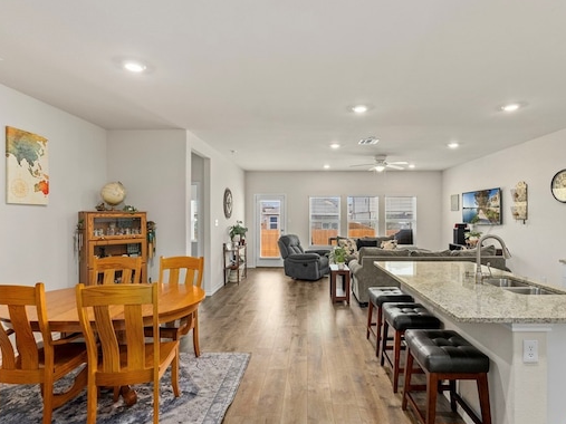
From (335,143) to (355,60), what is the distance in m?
3.05

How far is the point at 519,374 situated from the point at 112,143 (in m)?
5.29

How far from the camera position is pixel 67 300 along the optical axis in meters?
2.74

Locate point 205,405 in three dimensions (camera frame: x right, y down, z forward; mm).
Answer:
(-551, 1400, 2510)

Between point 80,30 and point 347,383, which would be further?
point 347,383

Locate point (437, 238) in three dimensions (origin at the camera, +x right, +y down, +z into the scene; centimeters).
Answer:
(417, 71, 911)

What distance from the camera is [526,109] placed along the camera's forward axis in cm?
379

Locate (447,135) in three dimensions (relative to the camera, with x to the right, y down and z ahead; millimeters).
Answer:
(2476, -1149, 5089)

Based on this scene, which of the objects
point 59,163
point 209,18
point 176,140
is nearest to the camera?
point 209,18

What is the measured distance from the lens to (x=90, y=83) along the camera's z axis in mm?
3231

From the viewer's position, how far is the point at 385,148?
20.1ft

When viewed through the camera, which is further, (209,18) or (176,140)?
(176,140)

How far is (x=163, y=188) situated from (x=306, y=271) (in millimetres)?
3521

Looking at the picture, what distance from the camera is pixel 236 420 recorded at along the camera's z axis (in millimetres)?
2352

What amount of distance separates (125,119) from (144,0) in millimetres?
2767

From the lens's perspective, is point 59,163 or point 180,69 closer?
point 180,69

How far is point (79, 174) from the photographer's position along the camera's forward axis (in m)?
4.50

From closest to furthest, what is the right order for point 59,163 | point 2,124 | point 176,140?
point 2,124 < point 59,163 < point 176,140

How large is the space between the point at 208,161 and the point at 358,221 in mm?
4785

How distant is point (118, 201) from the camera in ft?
15.2

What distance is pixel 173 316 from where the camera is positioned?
7.88 ft

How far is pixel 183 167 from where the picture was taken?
16.2 feet

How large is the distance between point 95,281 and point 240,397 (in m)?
1.77
